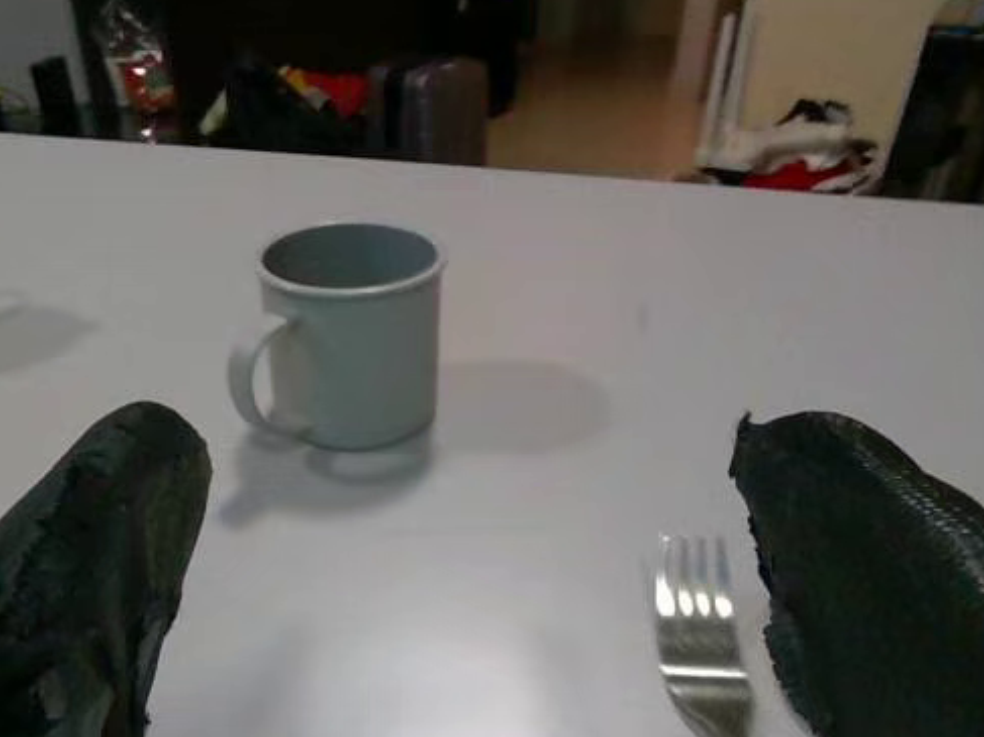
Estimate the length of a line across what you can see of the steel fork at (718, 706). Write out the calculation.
Physical size: about 2.3 cm
Edge pixels: (680, 714), (752, 700)
Apparent size = sqrt((752 - 680)^2 + (714 - 700)^2) = 73 px
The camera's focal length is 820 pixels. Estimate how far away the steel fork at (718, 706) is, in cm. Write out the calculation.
Distance from the camera = focal length * physical size / apparent size = 820 * 2.3 / 73 = 25.8 cm
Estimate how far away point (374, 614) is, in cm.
27.7
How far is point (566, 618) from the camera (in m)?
0.275
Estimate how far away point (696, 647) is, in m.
0.262
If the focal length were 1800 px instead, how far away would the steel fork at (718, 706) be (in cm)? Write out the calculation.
Distance from the camera = focal length * physical size / apparent size = 1800 * 2.3 / 73 = 56.7 cm
